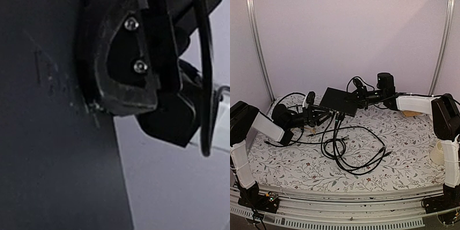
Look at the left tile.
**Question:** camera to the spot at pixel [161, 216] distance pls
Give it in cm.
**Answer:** Roughly 81.6 centimetres.

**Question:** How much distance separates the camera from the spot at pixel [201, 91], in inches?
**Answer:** Looks like 12.9 inches.

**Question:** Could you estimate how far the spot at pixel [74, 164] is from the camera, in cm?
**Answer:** Somewhere near 10.0 centimetres.

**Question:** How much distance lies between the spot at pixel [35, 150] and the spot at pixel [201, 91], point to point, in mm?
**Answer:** Straight line: 271 millimetres.

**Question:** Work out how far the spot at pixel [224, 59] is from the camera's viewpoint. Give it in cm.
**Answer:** 76.9 centimetres from the camera.

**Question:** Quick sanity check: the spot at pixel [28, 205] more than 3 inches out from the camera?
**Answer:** No.

